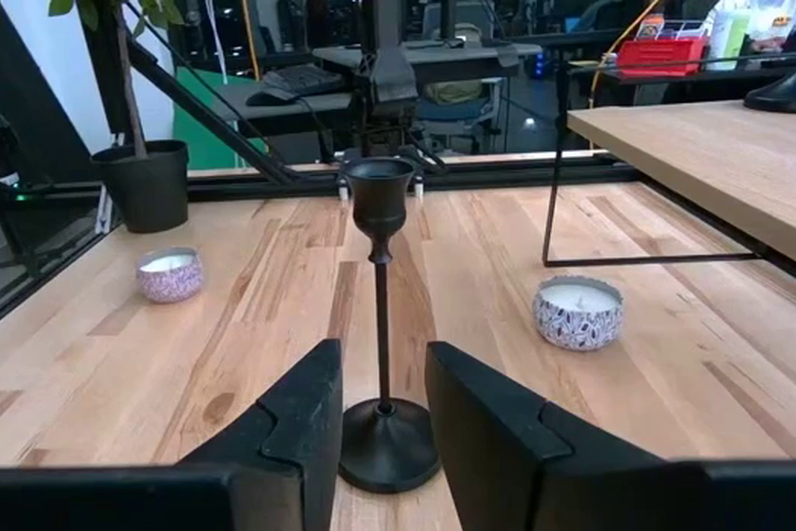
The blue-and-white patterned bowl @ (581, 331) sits 285 mm from the gripper's fingertips.
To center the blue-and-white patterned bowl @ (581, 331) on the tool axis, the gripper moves 155 mm right and 104 mm down.
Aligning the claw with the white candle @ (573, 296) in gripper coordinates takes 161 mm right and 91 mm down.
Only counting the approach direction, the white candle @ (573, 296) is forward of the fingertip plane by 248 mm.
